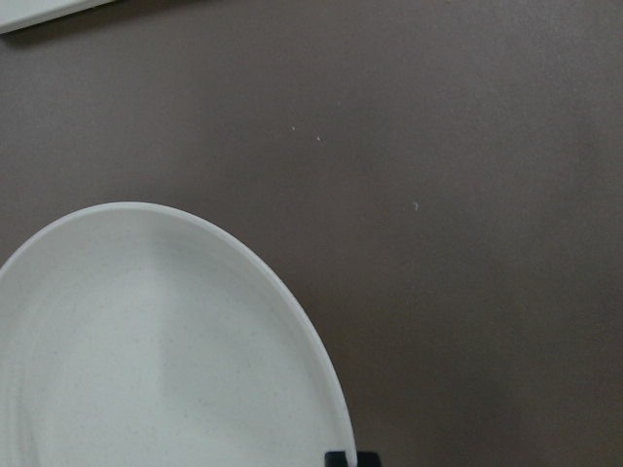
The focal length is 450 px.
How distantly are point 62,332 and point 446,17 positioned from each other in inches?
9.58

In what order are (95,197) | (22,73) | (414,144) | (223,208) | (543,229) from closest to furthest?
(543,229) → (414,144) → (223,208) → (95,197) → (22,73)

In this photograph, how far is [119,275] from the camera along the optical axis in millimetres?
219

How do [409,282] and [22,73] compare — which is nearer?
[409,282]

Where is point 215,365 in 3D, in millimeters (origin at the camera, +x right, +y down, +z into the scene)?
(-44, 61, 206)

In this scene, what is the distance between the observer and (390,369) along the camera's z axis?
0.193m

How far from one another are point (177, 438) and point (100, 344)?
0.198 ft

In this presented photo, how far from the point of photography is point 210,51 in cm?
24.9

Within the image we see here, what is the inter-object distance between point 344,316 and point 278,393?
4.4 centimetres

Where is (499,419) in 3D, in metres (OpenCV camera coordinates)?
(0.074, 0.074, 0.178)

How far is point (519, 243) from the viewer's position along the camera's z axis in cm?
18.6

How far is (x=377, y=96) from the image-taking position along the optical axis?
0.215 meters

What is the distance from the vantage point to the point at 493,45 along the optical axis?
0.203 m

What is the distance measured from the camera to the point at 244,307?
0.203 m

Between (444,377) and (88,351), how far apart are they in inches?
6.76

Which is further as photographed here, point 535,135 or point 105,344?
point 105,344

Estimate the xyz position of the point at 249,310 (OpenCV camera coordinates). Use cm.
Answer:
(-2.8, 3.5, 20.2)

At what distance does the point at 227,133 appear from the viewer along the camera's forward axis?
0.777ft

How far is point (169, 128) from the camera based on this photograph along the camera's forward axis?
0.816 feet

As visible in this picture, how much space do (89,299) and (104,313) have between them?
0.011 meters

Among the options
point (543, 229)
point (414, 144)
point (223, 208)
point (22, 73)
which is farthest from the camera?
point (22, 73)

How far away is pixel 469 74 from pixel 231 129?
0.120m

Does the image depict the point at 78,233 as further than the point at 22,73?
No
